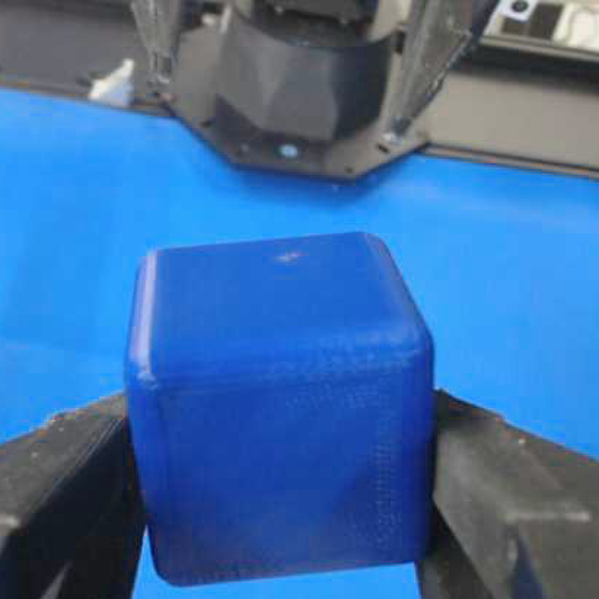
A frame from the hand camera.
Prompt: Would you mind estimating how wide the block is?
Response: about 39 mm

Prompt: depth from camera for the block
Response: about 121 mm

